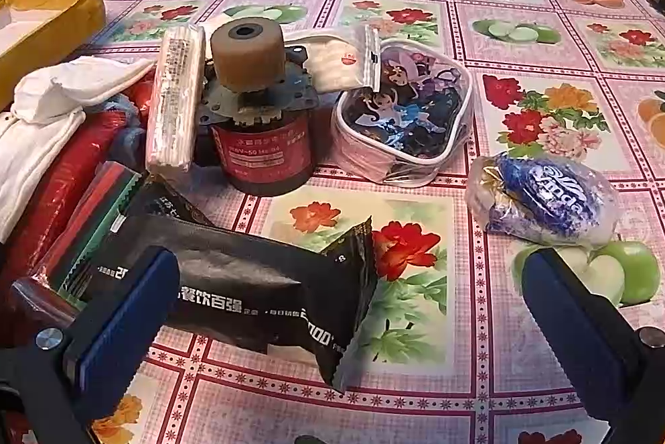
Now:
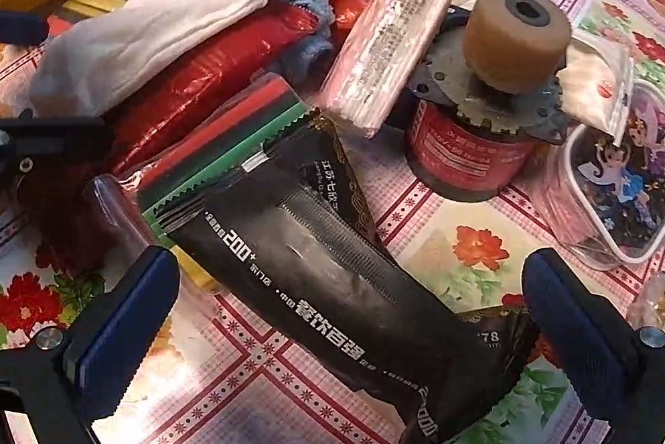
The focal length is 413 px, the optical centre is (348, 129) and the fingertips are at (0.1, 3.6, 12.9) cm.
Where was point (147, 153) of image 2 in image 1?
[43, 252]
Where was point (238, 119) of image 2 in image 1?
[96, 202]
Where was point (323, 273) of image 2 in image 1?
[189, 263]
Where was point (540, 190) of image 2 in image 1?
[338, 154]
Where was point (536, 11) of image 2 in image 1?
[251, 28]
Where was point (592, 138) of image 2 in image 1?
[358, 97]
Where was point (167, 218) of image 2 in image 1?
[74, 287]
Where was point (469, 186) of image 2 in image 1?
[280, 176]
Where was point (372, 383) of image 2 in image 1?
[269, 332]
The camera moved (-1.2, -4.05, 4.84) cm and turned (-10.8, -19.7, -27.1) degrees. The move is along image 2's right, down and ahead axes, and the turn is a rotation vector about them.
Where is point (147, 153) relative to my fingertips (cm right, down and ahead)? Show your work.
In image 1: (43, 252)
Lens distortion: too large to triangulate
Estimated depth ≈ 14.8 cm
Right of the camera ≈ -7.9 cm
Down from the camera ≈ 0.9 cm
Offset = (right, down, depth) - fingertips = (-7.9, 0.9, 14.8) - (0.1, 3.6, 12.9) = (-8.0, -2.7, 1.9) cm
Would closing now pinch that exact spot? no
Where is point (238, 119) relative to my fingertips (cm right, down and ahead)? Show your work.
In image 1: (96, 202)
Lens distortion: too large to triangulate
Estimated depth ≈ 15.8 cm
Right of the camera ≈ -4.4 cm
Down from the camera ≈ -0.4 cm
Offset = (right, down, depth) - fingertips = (-4.4, -0.4, 15.8) - (0.1, 3.6, 12.9) = (-4.5, -4.0, 2.9) cm
Would closing now pinch that exact spot? no
